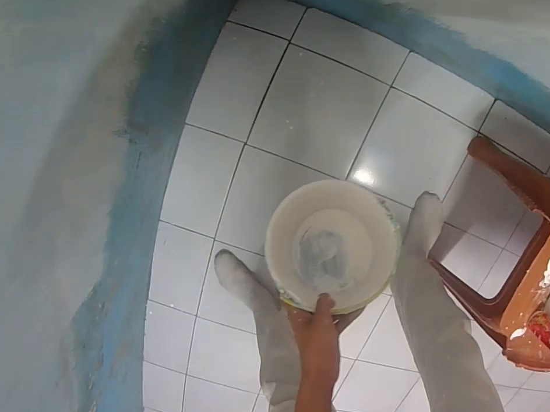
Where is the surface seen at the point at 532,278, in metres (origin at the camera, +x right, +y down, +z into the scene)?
(0.526, 0.140, 0.591)

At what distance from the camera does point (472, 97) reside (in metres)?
0.852

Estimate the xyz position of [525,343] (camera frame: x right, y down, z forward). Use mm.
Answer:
(577, 318, 644)

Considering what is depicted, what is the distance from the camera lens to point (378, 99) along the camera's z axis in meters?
0.887

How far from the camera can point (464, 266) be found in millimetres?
995

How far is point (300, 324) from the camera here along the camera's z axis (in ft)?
1.442

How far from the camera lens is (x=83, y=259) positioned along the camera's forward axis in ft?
1.869

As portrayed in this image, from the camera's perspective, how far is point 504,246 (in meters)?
0.976

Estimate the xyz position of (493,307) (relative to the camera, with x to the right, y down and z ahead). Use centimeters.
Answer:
(47.0, 21.6, 65.3)

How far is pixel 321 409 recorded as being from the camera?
1.234 feet

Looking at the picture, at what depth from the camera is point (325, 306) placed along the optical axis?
44.0cm

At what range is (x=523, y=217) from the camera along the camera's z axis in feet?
3.129
